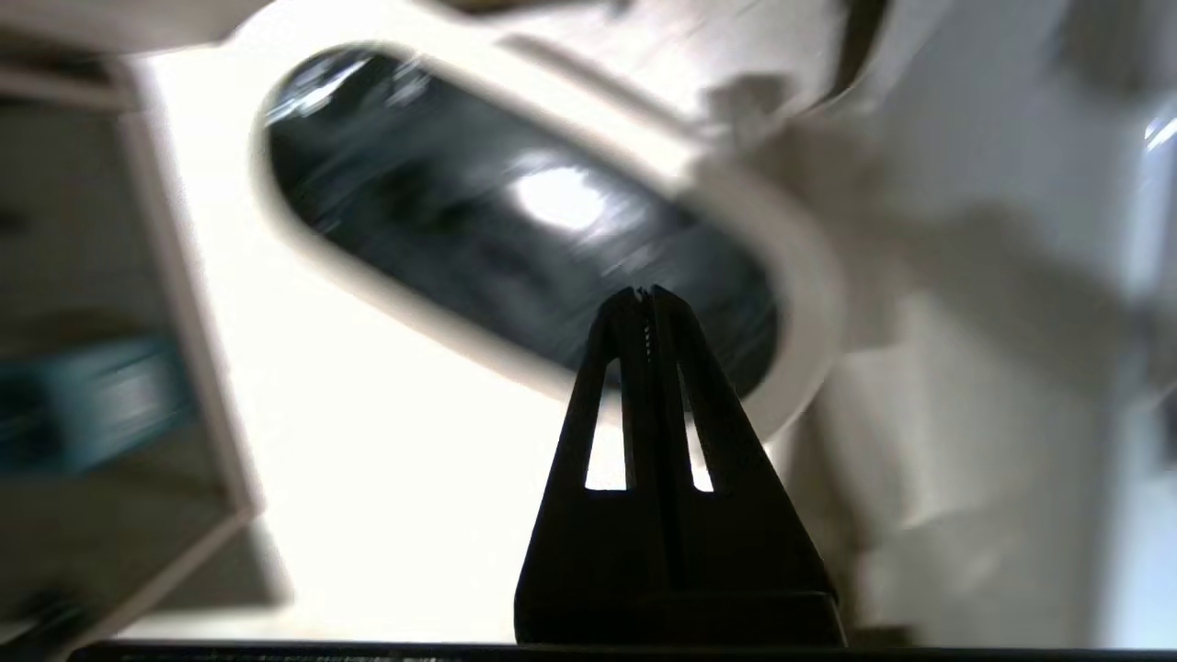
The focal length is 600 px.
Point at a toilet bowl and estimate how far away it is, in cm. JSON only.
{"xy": [475, 182], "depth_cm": 33.8}
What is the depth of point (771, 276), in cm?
31.6
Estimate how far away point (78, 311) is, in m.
0.640
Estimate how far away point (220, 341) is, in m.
0.643
